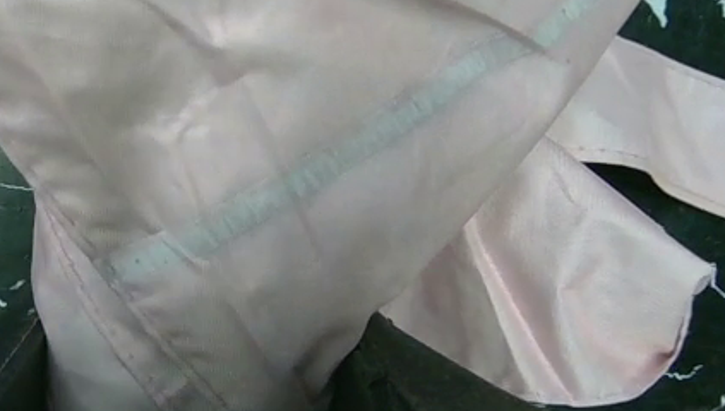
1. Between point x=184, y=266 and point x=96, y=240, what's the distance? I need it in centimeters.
1.1cm.
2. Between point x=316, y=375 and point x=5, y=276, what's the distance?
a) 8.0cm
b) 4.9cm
a
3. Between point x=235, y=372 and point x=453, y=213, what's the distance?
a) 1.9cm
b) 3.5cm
b
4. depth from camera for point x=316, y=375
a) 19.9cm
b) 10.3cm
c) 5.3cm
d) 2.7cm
b
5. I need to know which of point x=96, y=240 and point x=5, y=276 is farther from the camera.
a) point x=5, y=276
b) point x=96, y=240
a
